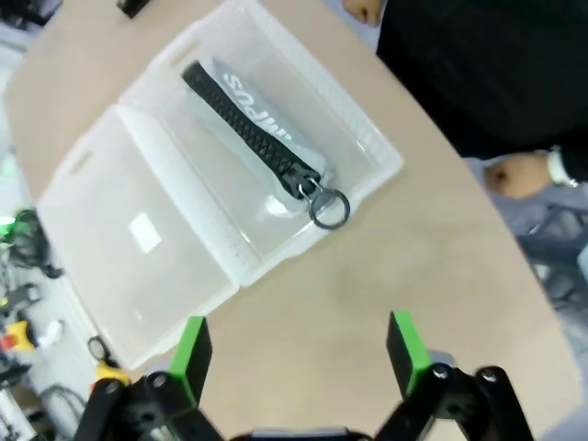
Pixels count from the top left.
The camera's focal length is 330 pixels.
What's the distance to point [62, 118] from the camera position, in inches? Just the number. 18.9
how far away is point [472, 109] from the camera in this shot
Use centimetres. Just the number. 39.0
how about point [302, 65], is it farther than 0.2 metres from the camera Yes.
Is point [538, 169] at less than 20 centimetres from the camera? No.
